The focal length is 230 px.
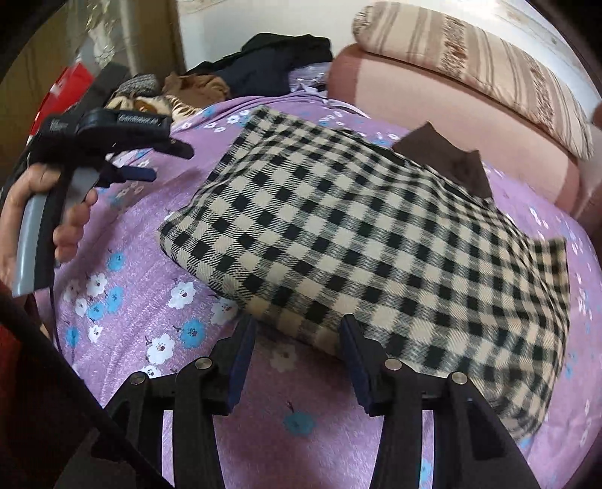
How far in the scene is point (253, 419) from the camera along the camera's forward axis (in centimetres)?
12.6

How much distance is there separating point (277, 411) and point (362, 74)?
2.129ft

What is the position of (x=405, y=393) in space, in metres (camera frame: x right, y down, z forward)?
(0.036, 0.045, 0.061)

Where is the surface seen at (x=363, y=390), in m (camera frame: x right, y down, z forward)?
(0.025, 0.050, 0.074)

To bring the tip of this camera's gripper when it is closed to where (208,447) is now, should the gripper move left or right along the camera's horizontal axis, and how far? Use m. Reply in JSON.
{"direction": "left", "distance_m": 0.026}

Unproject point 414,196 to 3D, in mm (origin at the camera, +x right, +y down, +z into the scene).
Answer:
(128, -68, 225)

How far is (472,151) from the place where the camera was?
0.32 meters

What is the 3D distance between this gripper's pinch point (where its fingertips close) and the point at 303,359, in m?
0.04

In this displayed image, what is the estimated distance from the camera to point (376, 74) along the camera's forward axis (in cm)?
40.4

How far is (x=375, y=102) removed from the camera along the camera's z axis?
0.45m

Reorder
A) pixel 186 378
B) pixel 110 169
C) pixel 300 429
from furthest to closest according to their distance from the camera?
pixel 110 169
pixel 300 429
pixel 186 378

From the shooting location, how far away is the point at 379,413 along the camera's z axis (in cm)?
6.5

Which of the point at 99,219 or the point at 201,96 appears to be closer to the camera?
the point at 99,219

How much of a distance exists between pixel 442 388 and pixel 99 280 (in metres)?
0.30

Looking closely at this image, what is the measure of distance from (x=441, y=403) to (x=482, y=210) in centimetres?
27.6

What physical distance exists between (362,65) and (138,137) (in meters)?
0.55

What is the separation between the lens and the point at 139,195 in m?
0.28

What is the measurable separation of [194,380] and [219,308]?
4.41 inches

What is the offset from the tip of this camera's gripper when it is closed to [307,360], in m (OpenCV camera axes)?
(0.006, 0.036, 0.023)

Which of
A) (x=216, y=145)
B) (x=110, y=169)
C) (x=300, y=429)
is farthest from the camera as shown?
(x=216, y=145)

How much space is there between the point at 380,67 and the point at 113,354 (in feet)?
2.30

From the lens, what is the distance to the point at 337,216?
20.6 cm

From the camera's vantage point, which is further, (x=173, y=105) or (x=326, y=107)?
(x=326, y=107)

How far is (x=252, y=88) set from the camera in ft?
1.46

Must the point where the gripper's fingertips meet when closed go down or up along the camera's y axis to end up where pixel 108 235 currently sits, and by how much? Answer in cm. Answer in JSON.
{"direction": "up", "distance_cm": 6.6}

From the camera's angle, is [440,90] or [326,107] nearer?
[440,90]

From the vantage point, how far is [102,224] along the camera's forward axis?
0.24 meters
